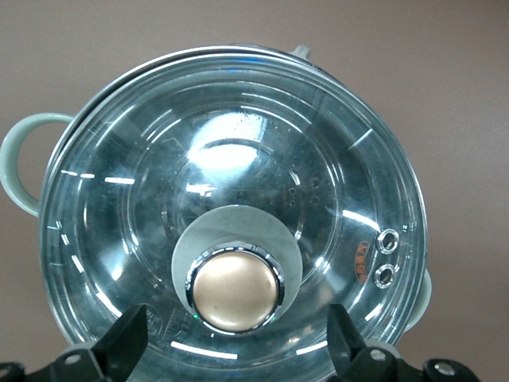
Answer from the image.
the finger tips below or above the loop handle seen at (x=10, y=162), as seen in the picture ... below
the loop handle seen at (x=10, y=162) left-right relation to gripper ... left
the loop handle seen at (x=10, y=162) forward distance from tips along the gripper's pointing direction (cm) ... 4.1
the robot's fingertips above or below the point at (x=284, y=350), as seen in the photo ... above
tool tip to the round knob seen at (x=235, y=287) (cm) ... 3.4
